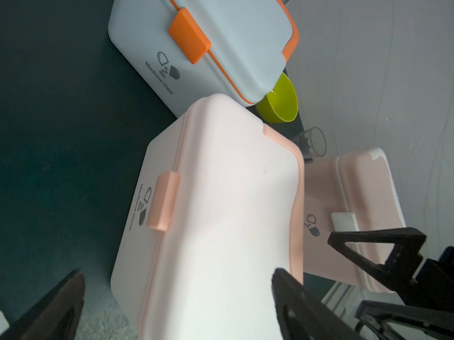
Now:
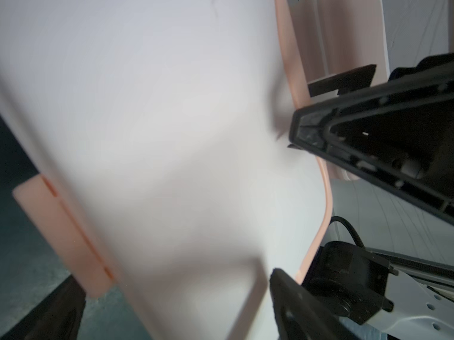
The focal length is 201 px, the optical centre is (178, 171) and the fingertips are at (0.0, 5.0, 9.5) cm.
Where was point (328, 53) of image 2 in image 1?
[347, 198]
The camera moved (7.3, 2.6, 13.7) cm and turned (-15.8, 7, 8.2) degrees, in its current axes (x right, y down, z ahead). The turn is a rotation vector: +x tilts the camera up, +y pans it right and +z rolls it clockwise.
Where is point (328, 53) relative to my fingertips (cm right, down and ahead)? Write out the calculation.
In image 1: (347, 198)
Lens distortion: small, but non-square pixels can throw off triangulation
Depth by eye: about 20.9 cm
Right of the camera: about 15.8 cm
Down from the camera: about -11.5 cm
Offset = (right, down, depth) - fingertips = (15.8, -11.5, 20.9) - (0.0, 5.0, 9.5) = (15.8, -16.5, 11.4) cm
Would the fingertips close on that exact spot? no
